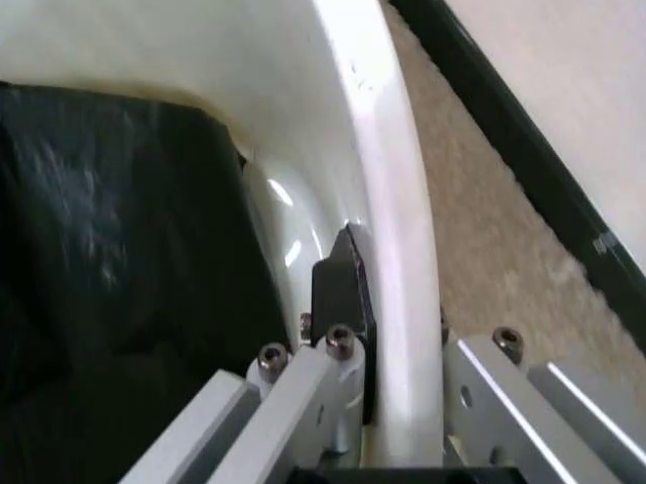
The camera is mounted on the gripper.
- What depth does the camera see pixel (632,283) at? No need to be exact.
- Pixel (632,283) sits about 0.31 m away.
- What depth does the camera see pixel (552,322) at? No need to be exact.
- Pixel (552,322) sits about 0.34 m away.
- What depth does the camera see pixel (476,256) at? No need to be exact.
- Pixel (476,256) sits about 0.35 m away.
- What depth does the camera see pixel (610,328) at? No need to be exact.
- Pixel (610,328) sits about 0.34 m away.
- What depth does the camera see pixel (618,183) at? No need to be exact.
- Pixel (618,183) sits about 0.27 m away.
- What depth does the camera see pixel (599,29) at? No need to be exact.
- Pixel (599,29) sits about 0.22 m away.
